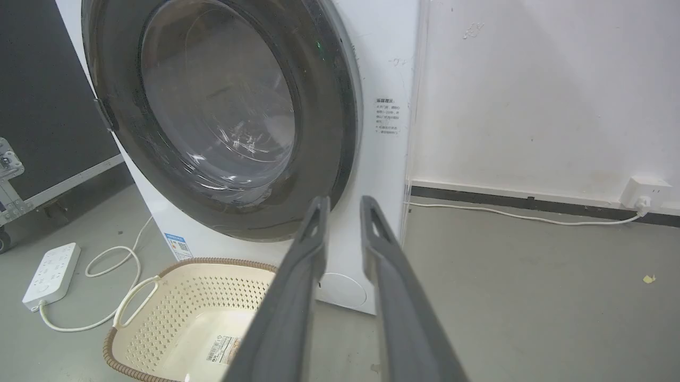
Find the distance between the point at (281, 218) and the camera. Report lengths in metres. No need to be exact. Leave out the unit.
0.43

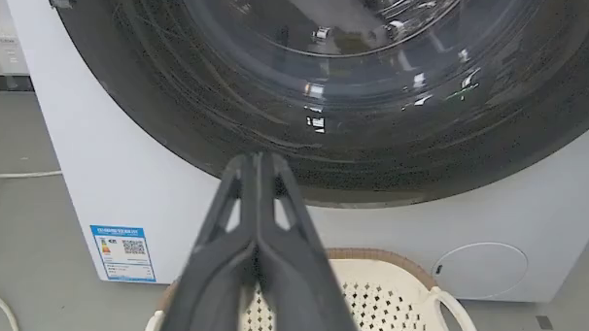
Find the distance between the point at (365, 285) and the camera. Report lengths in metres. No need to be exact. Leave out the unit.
0.58

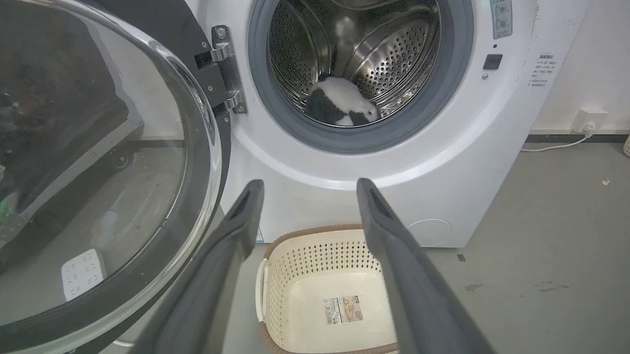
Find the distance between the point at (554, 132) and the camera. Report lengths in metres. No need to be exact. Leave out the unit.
0.96

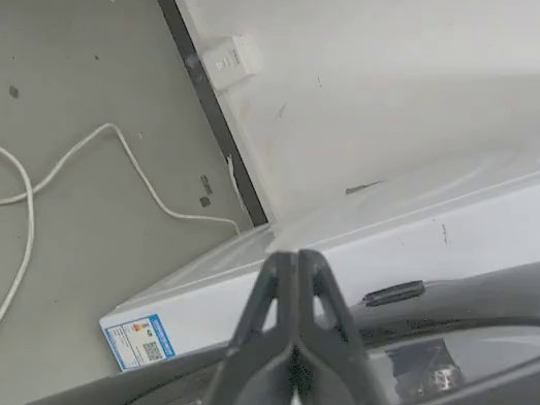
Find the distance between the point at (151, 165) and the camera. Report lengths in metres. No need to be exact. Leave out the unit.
1.01

